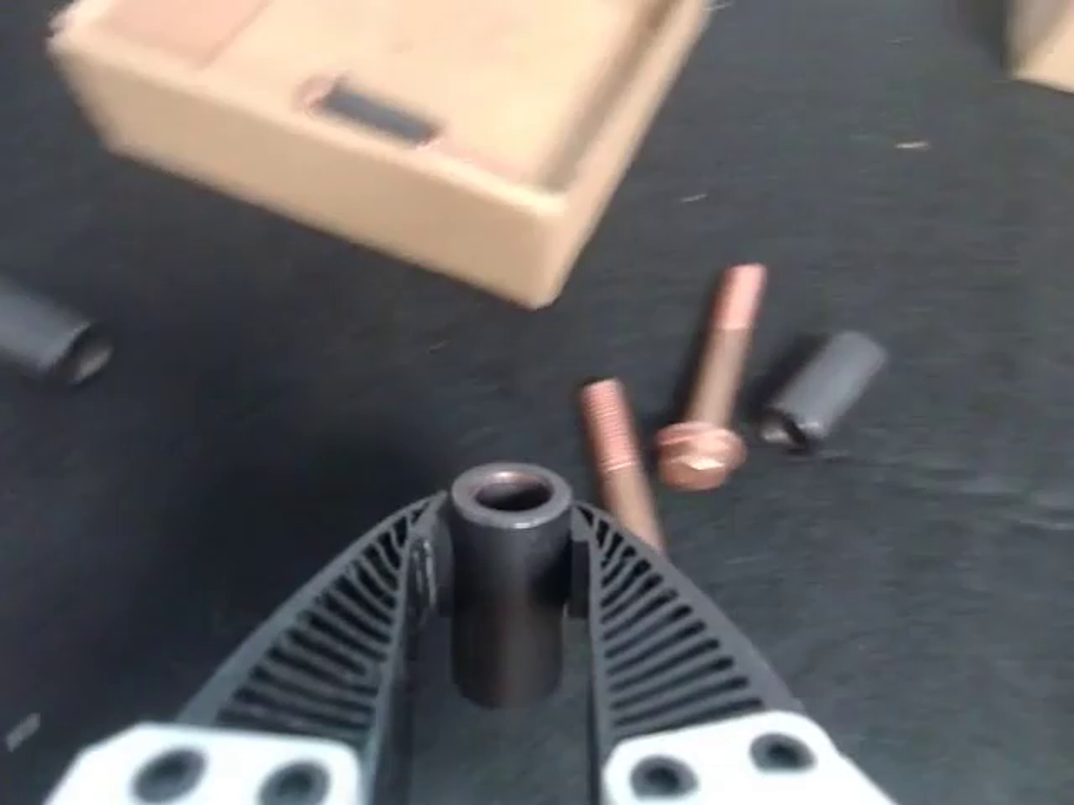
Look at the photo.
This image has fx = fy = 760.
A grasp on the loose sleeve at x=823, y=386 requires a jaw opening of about 1.9 centimeters.
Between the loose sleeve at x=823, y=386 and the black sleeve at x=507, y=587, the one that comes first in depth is the black sleeve.
